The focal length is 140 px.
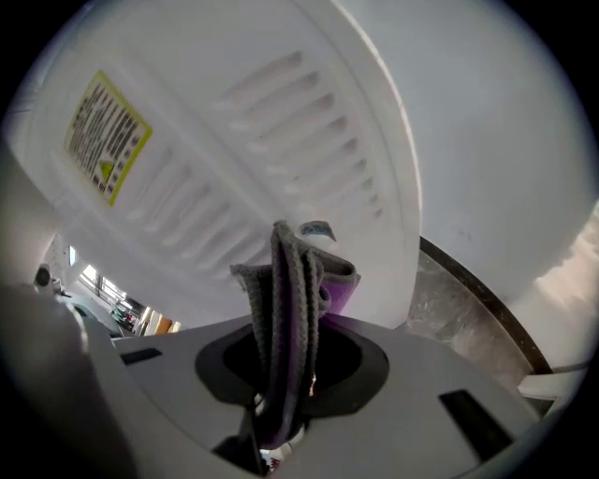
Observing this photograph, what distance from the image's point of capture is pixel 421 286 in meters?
0.44

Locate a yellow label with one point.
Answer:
(105, 138)

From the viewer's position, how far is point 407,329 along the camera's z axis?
0.38 meters
